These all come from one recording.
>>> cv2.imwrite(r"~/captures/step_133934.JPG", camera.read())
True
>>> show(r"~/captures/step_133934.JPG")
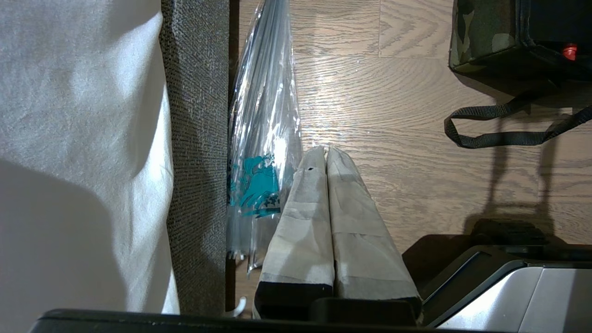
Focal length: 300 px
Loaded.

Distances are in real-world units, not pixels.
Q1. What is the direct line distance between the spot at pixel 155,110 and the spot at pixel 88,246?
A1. 11.1 cm

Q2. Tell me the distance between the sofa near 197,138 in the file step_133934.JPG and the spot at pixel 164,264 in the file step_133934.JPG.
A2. 13.8 cm

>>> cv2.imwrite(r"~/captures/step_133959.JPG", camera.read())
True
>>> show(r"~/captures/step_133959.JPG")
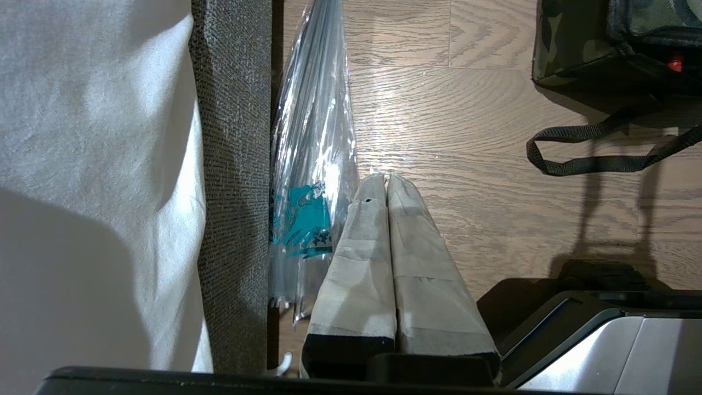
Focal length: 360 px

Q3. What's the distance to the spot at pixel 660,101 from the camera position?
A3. 44.7 cm

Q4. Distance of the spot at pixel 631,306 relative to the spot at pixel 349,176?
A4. 36.8 cm

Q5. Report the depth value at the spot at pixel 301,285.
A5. 47.8 cm

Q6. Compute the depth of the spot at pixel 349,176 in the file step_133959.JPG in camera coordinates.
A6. 54.5 cm

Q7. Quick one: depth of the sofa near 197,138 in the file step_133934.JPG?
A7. 32.5 cm

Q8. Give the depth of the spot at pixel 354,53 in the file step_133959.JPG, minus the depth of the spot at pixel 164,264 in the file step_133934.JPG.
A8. 32.2 cm

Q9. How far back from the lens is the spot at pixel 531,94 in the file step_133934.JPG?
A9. 49.4 cm

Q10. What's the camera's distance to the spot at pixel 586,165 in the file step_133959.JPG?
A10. 55.6 cm

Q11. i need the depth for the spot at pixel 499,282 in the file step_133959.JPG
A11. 57.4 cm

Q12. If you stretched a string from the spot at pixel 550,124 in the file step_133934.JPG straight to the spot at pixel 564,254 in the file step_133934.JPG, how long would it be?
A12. 32.4 cm

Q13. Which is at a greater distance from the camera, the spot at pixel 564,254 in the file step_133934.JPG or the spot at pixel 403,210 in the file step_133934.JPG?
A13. the spot at pixel 403,210 in the file step_133934.JPG

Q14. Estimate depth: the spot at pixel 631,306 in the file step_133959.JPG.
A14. 33.2 cm

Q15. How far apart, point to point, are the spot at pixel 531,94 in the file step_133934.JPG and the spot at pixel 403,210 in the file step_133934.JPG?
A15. 28.6 cm

